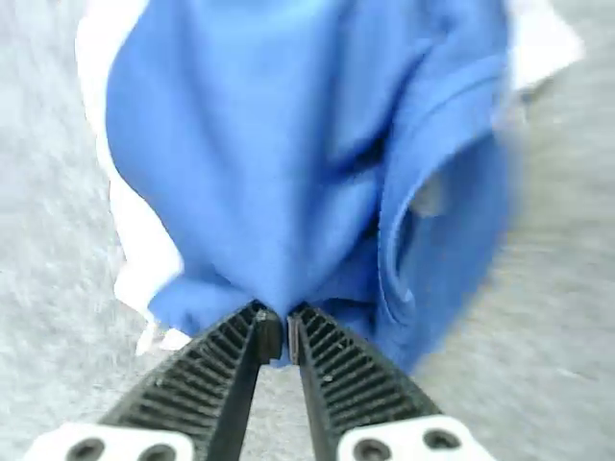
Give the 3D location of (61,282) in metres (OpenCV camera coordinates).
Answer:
(-0.135, 0.032, 0.252)

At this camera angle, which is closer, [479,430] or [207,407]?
[207,407]

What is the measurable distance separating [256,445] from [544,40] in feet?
0.827

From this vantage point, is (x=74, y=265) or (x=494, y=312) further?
(x=74, y=265)

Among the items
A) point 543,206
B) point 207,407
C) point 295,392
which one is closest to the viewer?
point 207,407

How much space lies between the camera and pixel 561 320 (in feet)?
0.716

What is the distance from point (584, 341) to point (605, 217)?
6.2 centimetres

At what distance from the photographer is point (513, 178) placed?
8.44 inches

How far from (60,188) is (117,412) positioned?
0.200 metres

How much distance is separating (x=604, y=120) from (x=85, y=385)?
1.013 feet

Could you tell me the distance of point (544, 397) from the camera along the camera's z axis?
0.222 meters

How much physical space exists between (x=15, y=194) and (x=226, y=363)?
0.214 meters

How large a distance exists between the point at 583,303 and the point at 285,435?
16.9 cm

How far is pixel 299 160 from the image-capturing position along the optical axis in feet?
0.444

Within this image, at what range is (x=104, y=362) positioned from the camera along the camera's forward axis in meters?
0.253

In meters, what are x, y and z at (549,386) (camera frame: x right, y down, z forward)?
(0.128, 0.081, 0.222)

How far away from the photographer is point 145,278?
0.221 meters

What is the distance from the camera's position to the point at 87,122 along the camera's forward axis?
23.9 cm

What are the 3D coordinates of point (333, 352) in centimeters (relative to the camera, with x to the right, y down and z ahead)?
(0.9, 2.9, 10.2)

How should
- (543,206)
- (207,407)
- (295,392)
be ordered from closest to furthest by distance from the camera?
(207,407)
(543,206)
(295,392)

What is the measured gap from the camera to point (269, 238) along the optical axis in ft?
0.440

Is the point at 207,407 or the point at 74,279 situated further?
the point at 74,279

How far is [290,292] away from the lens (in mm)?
132
